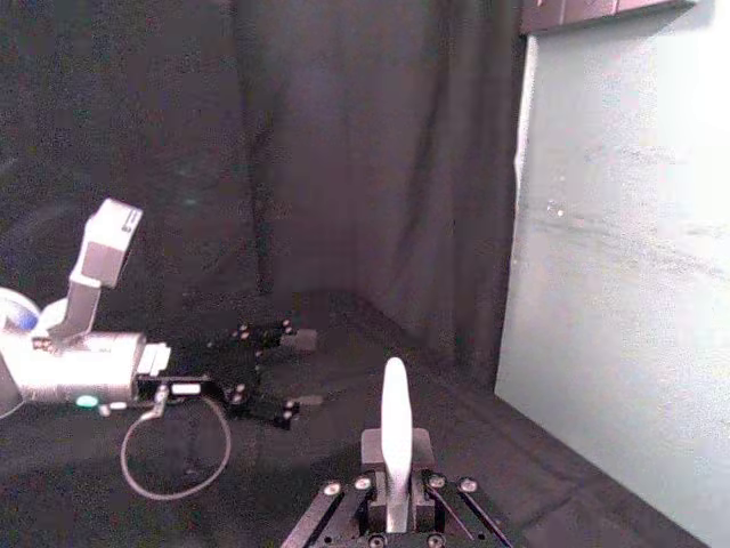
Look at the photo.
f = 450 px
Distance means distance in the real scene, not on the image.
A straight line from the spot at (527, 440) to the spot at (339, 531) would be 0.423 m long.
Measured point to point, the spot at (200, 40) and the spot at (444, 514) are 0.720 m apart.
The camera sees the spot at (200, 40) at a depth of 0.654 m.
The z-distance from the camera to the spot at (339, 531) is 0.108 m.
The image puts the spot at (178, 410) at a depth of 0.507 m.
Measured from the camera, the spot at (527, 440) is 0.474 m away.
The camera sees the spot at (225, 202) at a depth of 0.744 m.
